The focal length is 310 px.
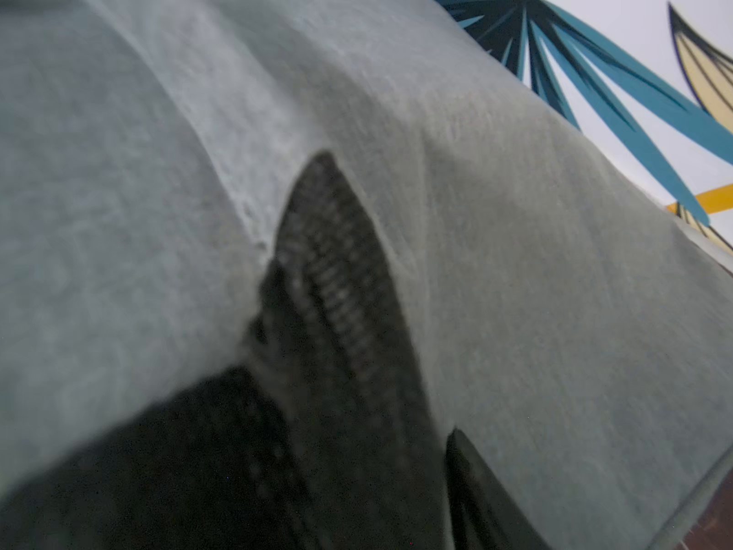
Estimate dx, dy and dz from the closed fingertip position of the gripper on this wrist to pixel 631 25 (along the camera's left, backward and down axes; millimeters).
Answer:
(-178, -109, -209)

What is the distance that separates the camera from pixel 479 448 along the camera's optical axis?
0.308 feet

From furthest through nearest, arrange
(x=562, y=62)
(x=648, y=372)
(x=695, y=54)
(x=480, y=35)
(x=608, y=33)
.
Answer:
(x=480, y=35) > (x=562, y=62) > (x=608, y=33) > (x=695, y=54) > (x=648, y=372)

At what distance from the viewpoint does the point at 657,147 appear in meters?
0.232

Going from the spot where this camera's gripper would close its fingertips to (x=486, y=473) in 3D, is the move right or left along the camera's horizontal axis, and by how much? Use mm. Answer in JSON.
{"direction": "right", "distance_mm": 26}

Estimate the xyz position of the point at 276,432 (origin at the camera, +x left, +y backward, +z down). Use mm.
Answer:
(21, -72, 34)

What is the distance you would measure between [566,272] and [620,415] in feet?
0.194

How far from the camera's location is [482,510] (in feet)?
0.218

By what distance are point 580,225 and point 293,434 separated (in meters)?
0.171

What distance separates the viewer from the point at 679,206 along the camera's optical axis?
24.4cm

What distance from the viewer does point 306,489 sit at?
7.1 cm

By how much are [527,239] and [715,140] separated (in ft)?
0.631

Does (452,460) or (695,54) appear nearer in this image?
(452,460)

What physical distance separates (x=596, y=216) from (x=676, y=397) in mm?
91

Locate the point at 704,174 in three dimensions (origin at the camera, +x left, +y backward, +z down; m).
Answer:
(-0.250, -0.220, -0.069)

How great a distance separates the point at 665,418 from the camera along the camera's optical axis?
129mm

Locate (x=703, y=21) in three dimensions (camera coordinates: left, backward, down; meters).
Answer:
(-0.205, -0.180, -0.143)

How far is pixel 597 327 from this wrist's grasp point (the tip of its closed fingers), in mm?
118

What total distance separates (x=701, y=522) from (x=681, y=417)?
3.25 inches

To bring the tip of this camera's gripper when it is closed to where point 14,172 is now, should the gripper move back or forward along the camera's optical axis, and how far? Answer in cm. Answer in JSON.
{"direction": "back", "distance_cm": 3.8}

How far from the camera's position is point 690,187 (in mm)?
231

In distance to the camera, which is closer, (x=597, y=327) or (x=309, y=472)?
(x=309, y=472)

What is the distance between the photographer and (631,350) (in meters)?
0.143

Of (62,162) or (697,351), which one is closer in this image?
(62,162)

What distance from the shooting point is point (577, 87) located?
249 mm

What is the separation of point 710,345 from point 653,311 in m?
0.030

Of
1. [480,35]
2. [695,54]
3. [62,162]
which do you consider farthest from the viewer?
[480,35]
